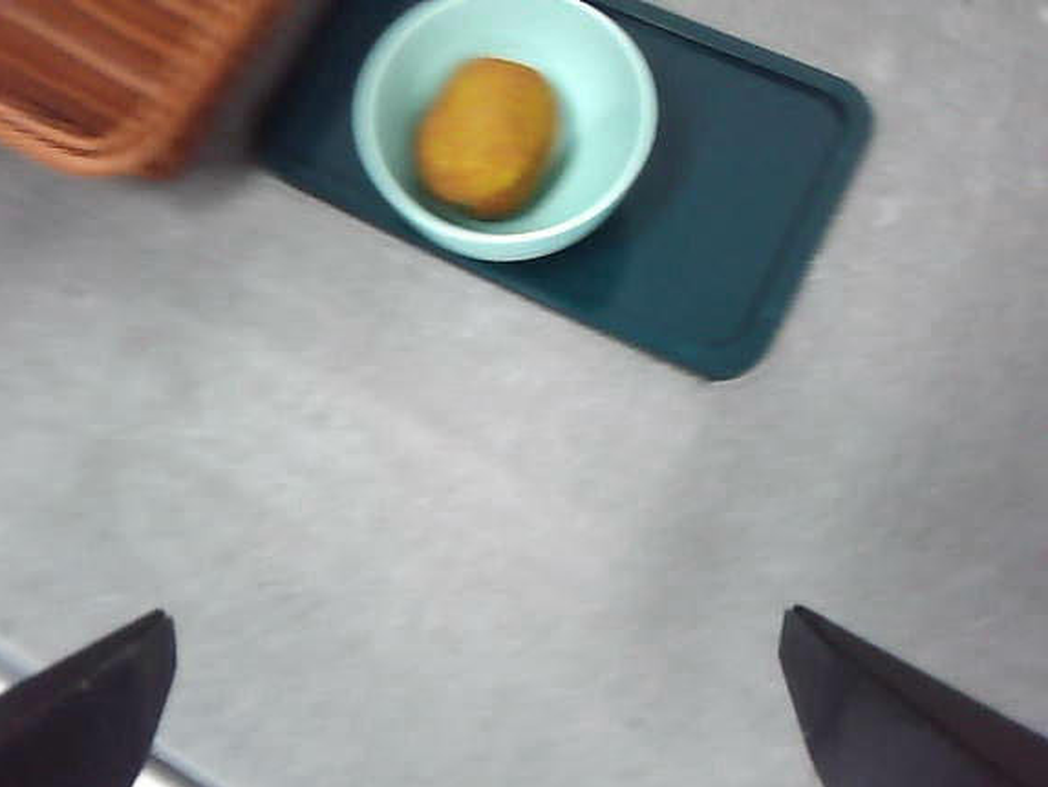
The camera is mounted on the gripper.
Q: What's the minimum gripper opening that fits around the brownish-orange fruit? [cm]
A: 6.0 cm
Q: For this photo, is the mint-green bowl or the brown wicker basket closer to the camera?
A: the mint-green bowl
